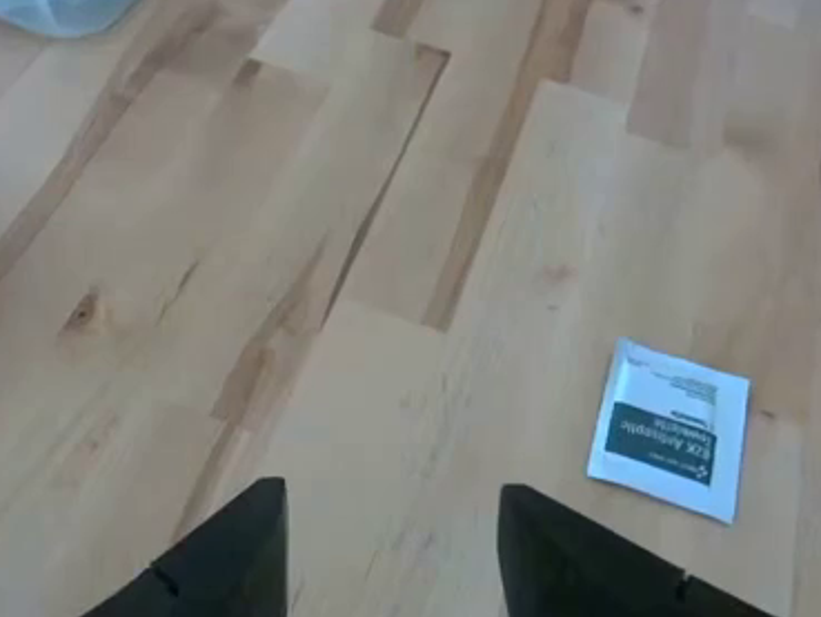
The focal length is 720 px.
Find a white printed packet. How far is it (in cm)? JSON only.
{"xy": [668, 446], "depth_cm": 24.8}
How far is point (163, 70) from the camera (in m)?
0.33
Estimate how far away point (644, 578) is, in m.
0.07
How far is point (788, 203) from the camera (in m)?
0.31
